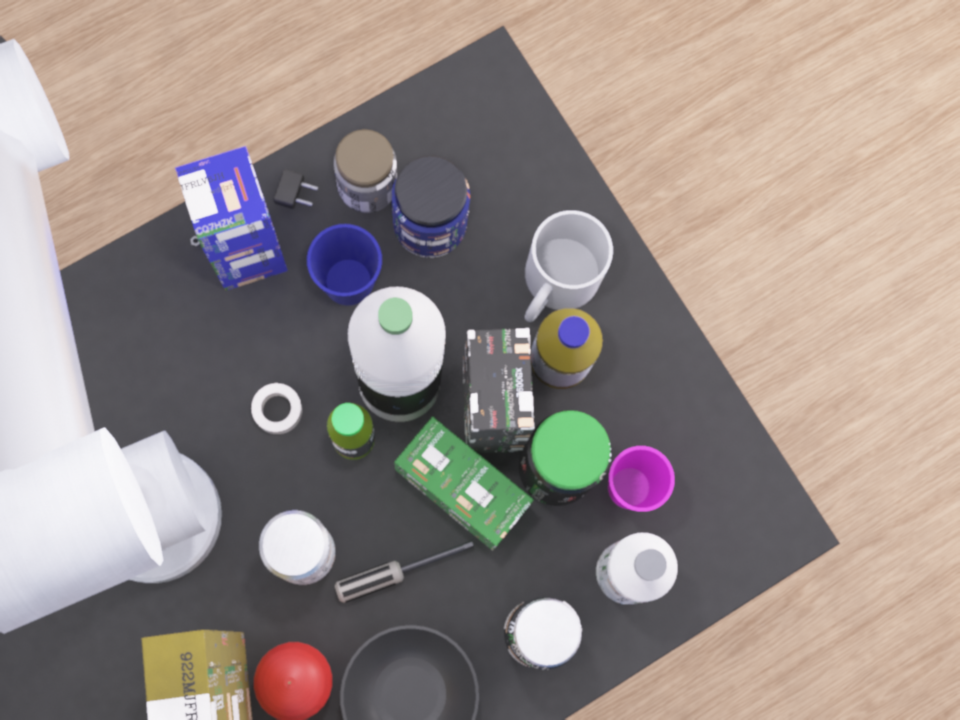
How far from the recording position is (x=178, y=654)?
115.9cm

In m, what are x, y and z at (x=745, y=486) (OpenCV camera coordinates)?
(0.284, 0.135, 1.488)

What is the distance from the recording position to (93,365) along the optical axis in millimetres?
1483

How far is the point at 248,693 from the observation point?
55.66 inches

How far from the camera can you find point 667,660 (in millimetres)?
2294

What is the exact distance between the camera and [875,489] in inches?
93.14

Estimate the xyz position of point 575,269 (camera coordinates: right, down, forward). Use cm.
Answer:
(10.5, -9.9, 152.4)

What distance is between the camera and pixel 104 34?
8.095 feet

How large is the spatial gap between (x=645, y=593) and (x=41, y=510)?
63.5 cm

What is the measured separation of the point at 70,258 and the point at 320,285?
43.60 inches

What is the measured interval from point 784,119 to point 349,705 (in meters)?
1.50

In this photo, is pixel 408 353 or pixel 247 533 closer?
pixel 408 353

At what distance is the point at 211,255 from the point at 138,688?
1.470ft

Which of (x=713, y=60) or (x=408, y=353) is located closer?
(x=408, y=353)

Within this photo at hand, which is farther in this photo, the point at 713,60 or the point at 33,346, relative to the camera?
the point at 713,60

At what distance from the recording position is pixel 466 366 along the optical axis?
1.40 m

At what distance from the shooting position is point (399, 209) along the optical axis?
1420mm

